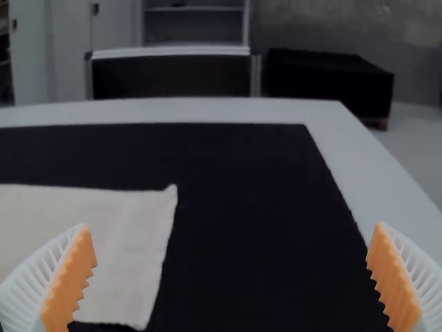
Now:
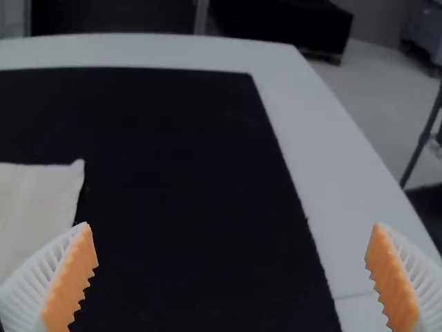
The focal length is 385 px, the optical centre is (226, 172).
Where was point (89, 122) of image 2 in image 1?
[174, 159]
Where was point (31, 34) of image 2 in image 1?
[94, 98]
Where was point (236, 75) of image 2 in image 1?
[293, 125]
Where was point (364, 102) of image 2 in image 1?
[410, 161]
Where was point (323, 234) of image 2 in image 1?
[370, 228]
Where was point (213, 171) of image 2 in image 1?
[281, 189]
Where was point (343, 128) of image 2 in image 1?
[384, 160]
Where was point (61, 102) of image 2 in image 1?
[146, 144]
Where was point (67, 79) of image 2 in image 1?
[147, 129]
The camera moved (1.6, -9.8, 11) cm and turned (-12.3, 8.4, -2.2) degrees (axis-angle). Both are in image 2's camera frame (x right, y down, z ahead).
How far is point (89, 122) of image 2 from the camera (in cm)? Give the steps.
Match in image 1: (174, 159)
Lens distortion: too large to triangulate
Depth ≈ 52.9 cm
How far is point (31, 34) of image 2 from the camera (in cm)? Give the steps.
Match in image 1: (94, 98)
Lens distortion: too large to triangulate
Depth ≈ 133.7 cm
